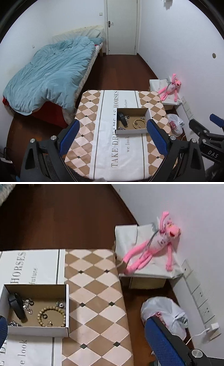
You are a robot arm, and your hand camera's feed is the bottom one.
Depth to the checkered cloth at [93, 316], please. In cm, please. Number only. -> 44.9
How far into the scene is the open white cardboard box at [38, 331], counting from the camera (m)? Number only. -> 0.348
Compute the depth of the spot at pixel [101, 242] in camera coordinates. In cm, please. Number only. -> 134.8
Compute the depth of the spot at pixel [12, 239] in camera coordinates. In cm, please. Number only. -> 121.9
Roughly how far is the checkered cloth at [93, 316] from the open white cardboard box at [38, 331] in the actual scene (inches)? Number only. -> 6.1
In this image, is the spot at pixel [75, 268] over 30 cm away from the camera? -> yes
